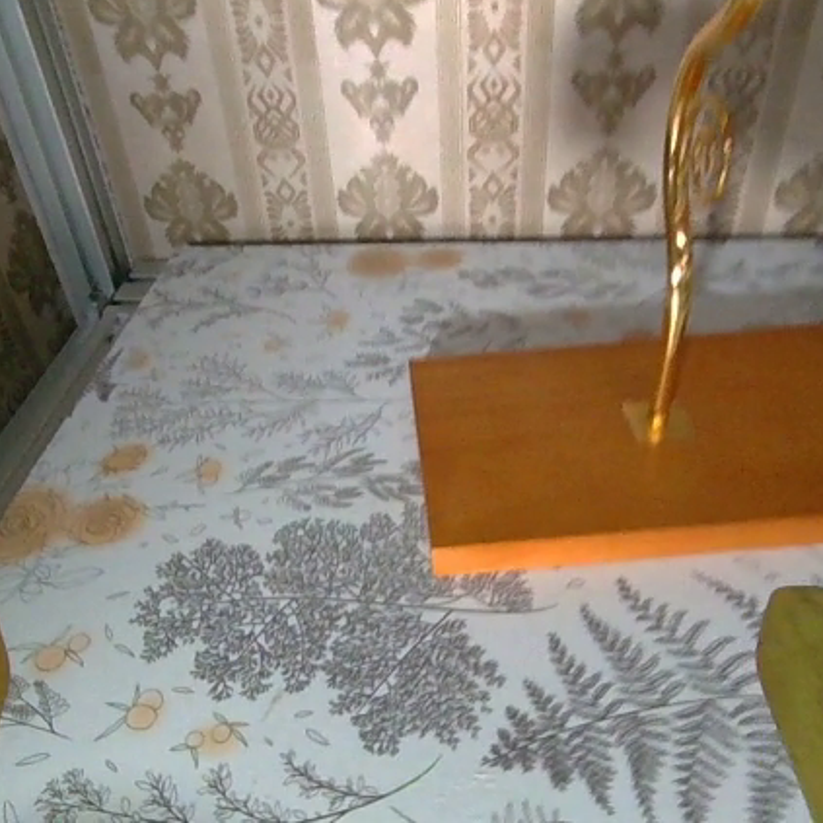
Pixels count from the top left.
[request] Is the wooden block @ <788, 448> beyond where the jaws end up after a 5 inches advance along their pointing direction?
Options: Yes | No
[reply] Yes
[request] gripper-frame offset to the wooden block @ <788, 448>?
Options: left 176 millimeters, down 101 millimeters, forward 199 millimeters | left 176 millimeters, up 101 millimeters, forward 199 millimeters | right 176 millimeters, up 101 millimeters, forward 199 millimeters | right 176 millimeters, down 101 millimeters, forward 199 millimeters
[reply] right 176 millimeters, down 101 millimeters, forward 199 millimeters
